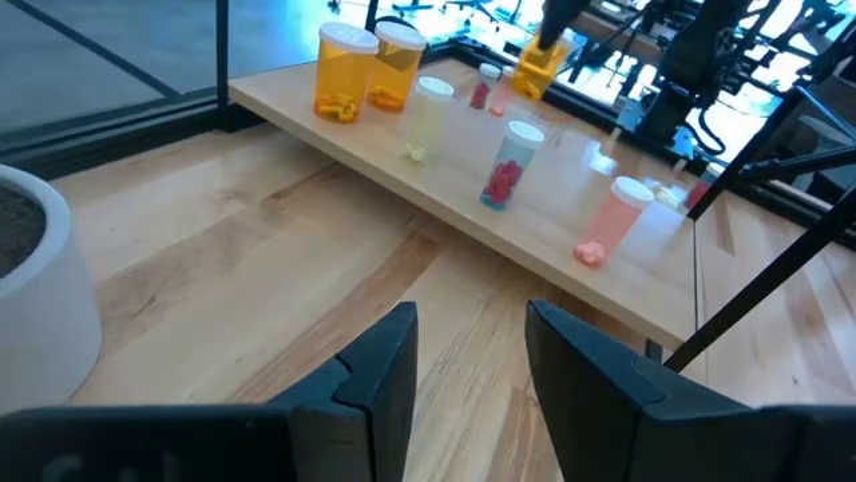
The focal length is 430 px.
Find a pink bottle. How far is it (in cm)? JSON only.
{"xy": [631, 196], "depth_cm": 26.8}
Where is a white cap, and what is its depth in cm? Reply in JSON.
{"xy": [340, 34], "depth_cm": 31.7}
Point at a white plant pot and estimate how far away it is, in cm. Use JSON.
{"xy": [48, 312], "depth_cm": 15.6}
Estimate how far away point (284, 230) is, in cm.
30.5
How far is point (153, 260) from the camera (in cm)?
25.4
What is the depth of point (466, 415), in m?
0.238
